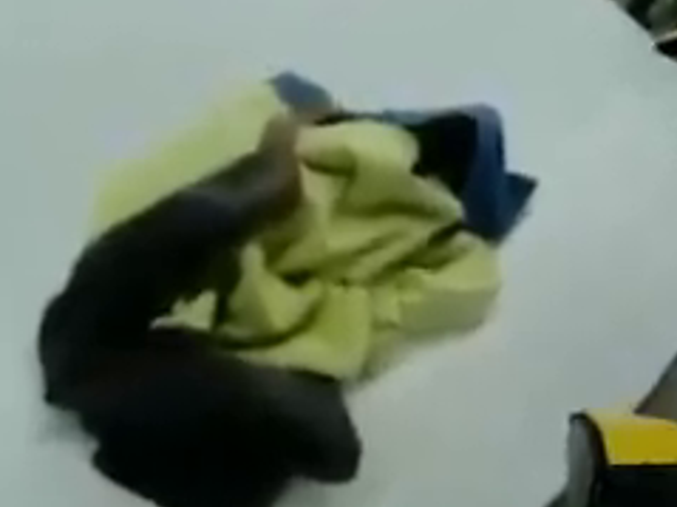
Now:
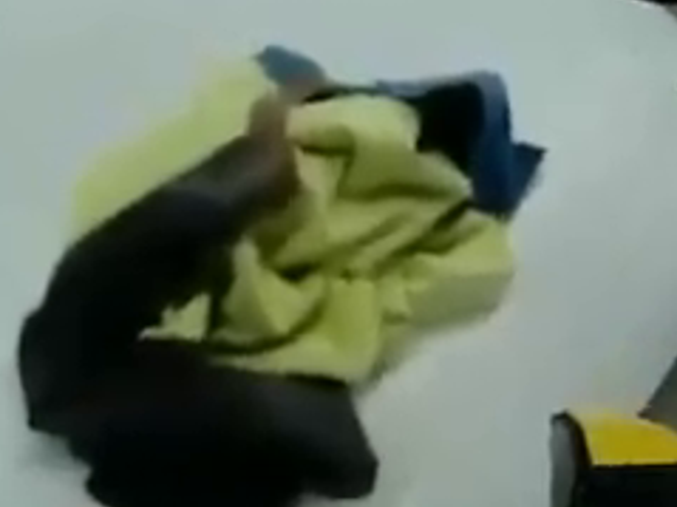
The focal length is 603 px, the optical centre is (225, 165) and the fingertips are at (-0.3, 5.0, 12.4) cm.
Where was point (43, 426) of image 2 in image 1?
[59, 400]
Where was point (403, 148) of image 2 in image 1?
[401, 171]
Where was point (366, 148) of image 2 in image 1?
[367, 169]
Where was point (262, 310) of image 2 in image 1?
[263, 308]
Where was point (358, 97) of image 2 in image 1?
[364, 123]
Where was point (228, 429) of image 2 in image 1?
[228, 411]
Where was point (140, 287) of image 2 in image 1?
[154, 280]
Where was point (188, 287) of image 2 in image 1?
[198, 283]
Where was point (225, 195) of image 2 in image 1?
[235, 203]
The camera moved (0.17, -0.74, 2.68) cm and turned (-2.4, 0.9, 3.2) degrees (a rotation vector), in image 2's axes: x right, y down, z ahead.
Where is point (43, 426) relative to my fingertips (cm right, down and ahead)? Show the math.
In image 1: (59, 400)
Lens distortion: too large to triangulate
Depth ~ 20.7 cm
Right of the camera ~ -6.9 cm
Down from the camera ~ 10.0 cm
Offset = (right, down, depth) - fingertips = (-6.9, 10.0, 20.7) - (-0.3, 5.0, 12.4) = (-6.6, 5.0, 8.3) cm
Between the fingers? no
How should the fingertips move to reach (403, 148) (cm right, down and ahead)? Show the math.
In image 1: (401, 171)
Lens distortion: small
Without the rotation = (401, 171) rotated by (2.4, -0.9, -3.2) degrees = (390, 136)
Disparity in x = 390 - 403 = -13 px
Pixels from centre = 390 - 225 = 165 px
Depth = (focal length * move right - pixels from centre * move ahead) / disparity = (603 * 0.17 - 165 * 2.68) / (-13) = (102.51 - 442.2) / (-13) = -339.69 / (-13) = 26.1 cm
Right of the camera ~ 8.0 cm
Down from the camera ~ -0.7 cm
Offset = (right, down, depth) - fingertips = (8.0, -0.7, 26.1) - (-0.3, 5.0, 12.4) = (8.3, -5.7, 13.7) cm
Between the fingers? no
